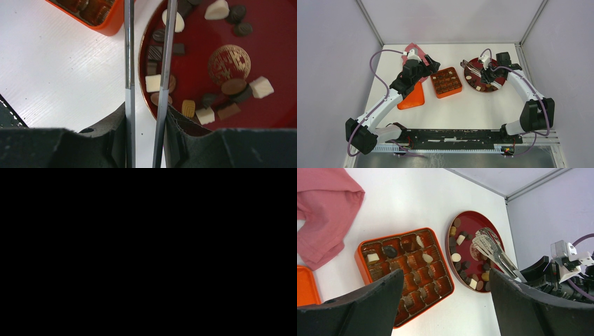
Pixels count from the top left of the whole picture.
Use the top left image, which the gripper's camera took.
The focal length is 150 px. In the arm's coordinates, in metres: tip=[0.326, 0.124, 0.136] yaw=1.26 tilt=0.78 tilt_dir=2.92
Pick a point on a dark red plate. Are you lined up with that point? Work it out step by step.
Dark red plate: at (280, 42)
Spot straight below the gripper: (152, 87)
Gap right in the image ~ 0.206 m
Gap up in the image ~ 0.075 m
Image right, in the arm's axes = (cos(yaw), sin(yaw)) = (cos(1.26), sin(1.26)) = (0.306, 0.952)
Image up, in the arm's axes = (-sin(yaw), cos(yaw)) = (-0.952, 0.306)
Move = gap right * image right + gap up * image up = 0.206 * (0.306, 0.952) + 0.075 * (-0.952, 0.306) = (-0.008, 0.219) m
New position = tip + move = (0.326, 0.124) + (-0.008, 0.219) = (0.318, 0.343) m
Distance to move = sqrt((-0.008)**2 + 0.219**2) = 0.219 m
Lined up (within 0.02 m)? 0.219 >= 0.02, so no
